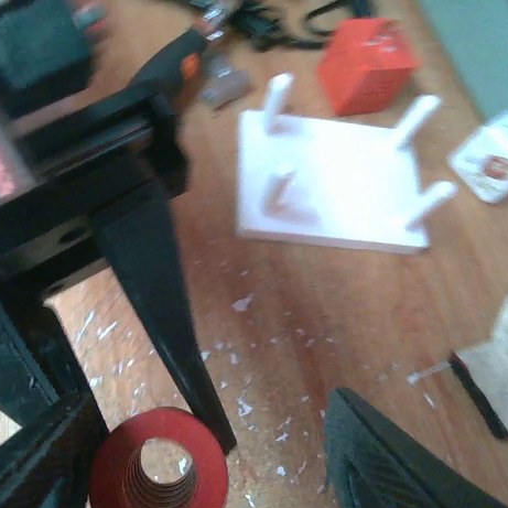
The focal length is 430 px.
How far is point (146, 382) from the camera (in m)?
0.303
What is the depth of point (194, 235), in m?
0.350
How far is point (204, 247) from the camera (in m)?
0.347
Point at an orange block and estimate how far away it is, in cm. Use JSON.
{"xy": [367, 65], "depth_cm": 36.1}
